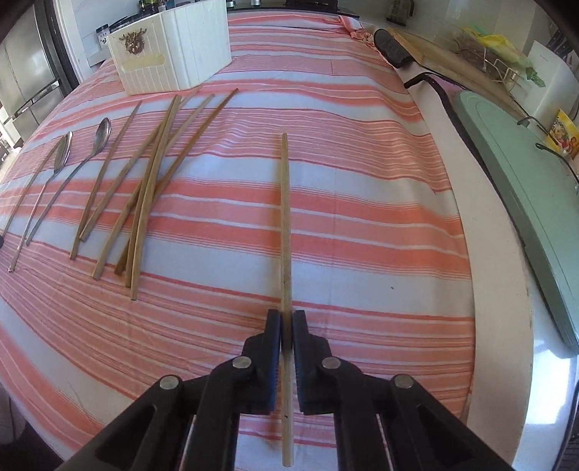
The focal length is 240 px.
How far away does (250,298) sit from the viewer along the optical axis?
0.422 feet

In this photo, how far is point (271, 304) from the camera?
0.418 ft

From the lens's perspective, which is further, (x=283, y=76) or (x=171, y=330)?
(x=283, y=76)

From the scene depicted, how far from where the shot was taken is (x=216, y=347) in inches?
4.46

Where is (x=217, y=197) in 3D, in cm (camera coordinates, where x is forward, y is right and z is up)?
(16.2, -5.2, 2.8)

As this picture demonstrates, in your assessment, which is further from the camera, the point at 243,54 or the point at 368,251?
the point at 243,54

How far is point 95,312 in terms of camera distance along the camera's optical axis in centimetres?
11.4

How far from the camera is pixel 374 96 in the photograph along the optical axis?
23.0 cm

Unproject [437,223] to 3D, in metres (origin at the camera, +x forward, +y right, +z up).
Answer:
(0.149, 0.109, 0.011)

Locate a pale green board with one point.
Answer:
[525,203]

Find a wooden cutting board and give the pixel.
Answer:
[460, 66]

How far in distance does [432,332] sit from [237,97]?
0.285 meters

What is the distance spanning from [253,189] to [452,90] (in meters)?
0.239

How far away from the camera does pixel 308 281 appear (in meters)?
0.134

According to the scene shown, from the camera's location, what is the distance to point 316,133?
0.200 m

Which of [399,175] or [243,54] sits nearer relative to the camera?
[399,175]

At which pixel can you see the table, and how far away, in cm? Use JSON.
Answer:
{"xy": [365, 180], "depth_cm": 17.4}

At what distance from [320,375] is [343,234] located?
0.099 metres

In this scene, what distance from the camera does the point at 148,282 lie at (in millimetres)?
129

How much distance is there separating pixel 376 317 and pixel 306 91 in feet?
0.813
